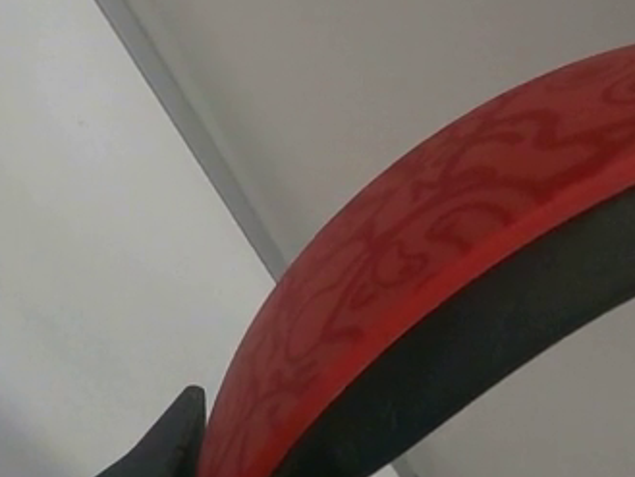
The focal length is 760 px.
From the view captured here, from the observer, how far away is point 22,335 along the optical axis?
423mm

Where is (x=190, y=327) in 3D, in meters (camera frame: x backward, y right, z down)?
(-0.550, -0.094, 0.065)

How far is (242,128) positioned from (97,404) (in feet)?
0.781

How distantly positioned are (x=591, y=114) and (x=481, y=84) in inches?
16.31

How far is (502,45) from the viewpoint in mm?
453

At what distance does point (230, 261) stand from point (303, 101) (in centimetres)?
13.9

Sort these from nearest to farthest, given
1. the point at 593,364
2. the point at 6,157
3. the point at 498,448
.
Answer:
the point at 6,157
the point at 593,364
the point at 498,448

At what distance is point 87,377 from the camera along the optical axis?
0.462 meters

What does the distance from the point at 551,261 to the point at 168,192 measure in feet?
1.600

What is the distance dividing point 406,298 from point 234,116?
0.522 meters

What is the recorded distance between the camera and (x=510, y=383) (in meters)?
0.679

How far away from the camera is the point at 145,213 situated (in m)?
0.520

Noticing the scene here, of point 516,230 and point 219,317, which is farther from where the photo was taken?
point 219,317

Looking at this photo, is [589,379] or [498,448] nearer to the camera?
[589,379]

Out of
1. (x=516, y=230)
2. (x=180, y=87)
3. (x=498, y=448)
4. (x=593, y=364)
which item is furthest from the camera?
(x=498, y=448)

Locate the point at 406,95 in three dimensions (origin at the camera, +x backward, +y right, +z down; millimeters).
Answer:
(-505, 56, -91)

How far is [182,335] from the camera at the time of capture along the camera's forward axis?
0.542 metres

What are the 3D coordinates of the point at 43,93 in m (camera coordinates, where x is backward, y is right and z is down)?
(-0.453, -0.165, -0.087)

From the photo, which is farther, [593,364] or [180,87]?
[593,364]

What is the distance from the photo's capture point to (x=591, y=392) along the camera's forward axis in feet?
2.111

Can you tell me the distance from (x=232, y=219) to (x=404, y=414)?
0.531 metres

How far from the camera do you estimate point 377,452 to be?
0.268 ft

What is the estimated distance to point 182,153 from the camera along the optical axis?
559 mm
